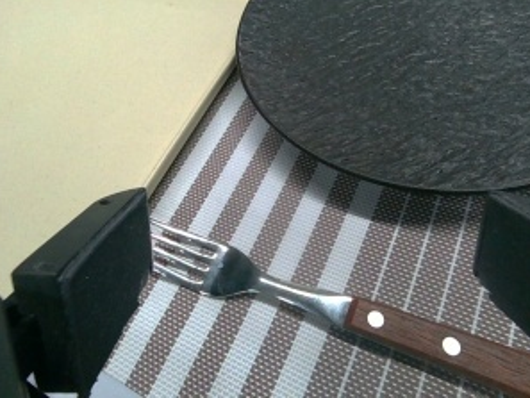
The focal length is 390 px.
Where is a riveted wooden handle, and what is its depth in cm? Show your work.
Position in the image: (504, 366)
Opposite edges: (459, 374), (472, 335)
Span in the image = sqrt((472 - 459)^2 + (374 - 335)^2) = 41 px
Real span: about 1.4 cm
Distance = focal length * real span / span in the image = 390 * 1.4 / 41 = 13.3 cm
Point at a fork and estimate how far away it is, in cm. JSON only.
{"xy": [197, 261], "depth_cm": 17.9}
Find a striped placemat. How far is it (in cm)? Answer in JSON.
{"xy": [343, 234], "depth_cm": 17.6}
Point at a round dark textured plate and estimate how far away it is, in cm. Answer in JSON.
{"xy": [455, 81], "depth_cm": 19.5}
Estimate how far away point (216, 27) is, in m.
0.26
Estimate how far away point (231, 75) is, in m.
0.24
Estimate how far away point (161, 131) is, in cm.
22.2
